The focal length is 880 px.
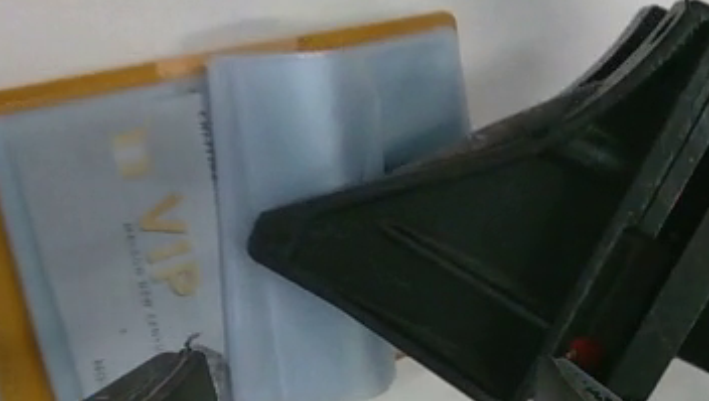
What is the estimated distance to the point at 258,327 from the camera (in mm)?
233

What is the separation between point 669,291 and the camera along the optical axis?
0.182 meters

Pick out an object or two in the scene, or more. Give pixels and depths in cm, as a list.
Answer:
- pale card [115,254]: 22.0 cm

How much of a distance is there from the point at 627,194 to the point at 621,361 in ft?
0.121

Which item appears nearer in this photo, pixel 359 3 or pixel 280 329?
pixel 280 329

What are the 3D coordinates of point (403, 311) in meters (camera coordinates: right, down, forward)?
(0.012, 0.027, 0.209)

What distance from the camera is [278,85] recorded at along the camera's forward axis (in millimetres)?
229

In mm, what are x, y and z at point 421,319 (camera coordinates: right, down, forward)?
(16, 29, 207)

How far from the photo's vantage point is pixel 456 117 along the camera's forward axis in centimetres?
27.9

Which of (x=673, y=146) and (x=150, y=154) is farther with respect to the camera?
(x=150, y=154)

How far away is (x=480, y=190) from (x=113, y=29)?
9.7 cm

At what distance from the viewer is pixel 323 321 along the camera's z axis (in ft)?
0.765

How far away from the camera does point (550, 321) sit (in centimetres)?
19.5

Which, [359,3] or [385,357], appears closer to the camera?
[385,357]

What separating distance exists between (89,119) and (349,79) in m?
0.069

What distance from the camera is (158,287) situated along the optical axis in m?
0.227

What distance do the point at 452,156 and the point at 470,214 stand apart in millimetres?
14

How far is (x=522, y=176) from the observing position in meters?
0.196
